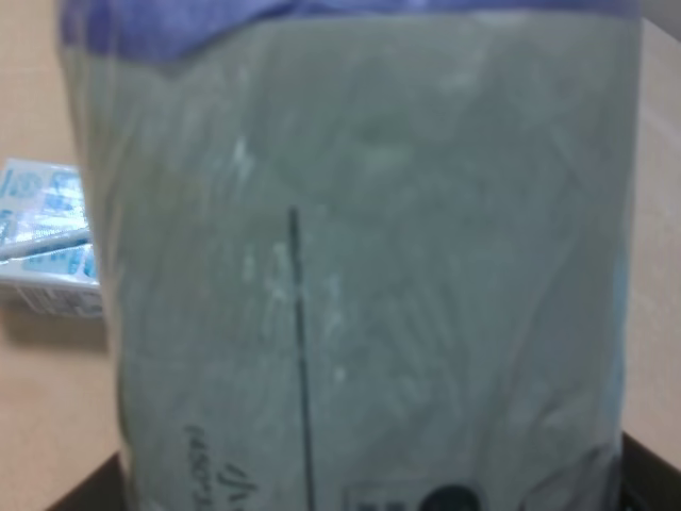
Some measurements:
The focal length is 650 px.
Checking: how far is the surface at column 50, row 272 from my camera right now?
approximately 31.4 cm
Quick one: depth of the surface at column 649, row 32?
approximately 46.3 cm
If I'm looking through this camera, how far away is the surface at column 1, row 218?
approximately 32.3 cm
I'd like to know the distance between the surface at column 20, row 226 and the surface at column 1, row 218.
approximately 1.0 cm
